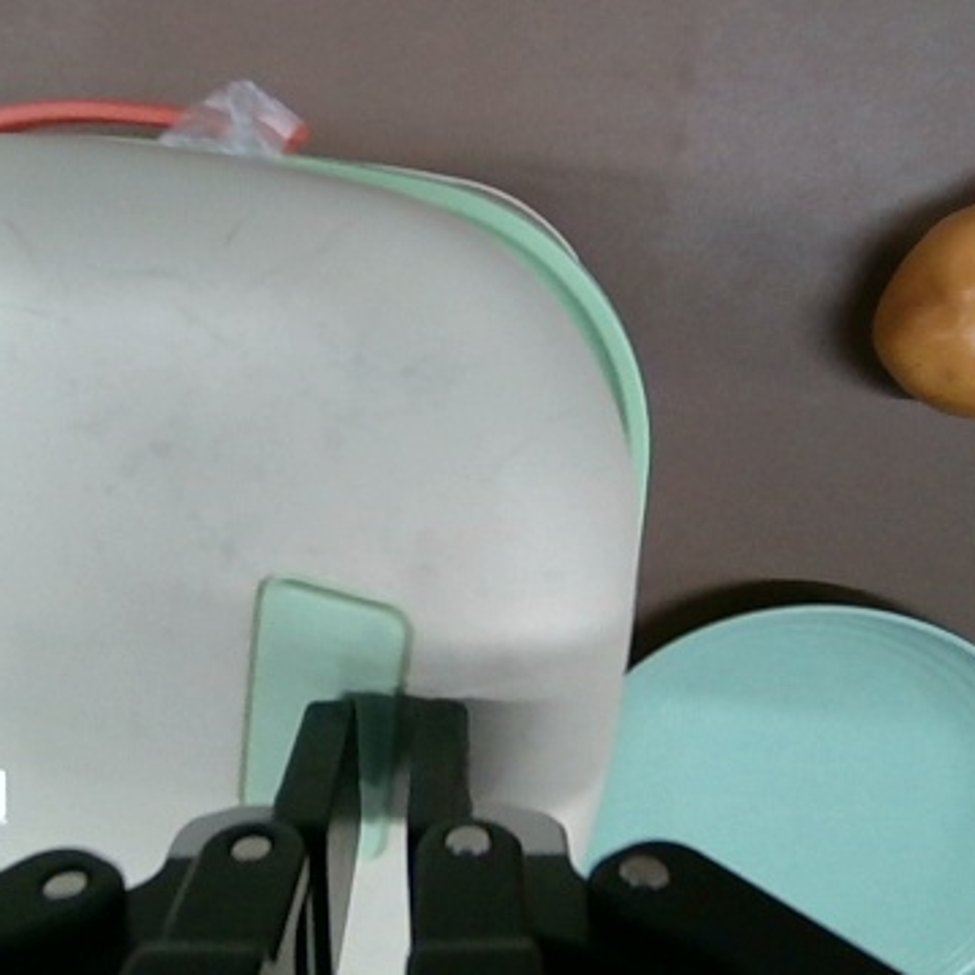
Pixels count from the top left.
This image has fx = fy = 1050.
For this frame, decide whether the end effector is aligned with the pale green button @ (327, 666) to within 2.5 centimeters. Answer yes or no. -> yes
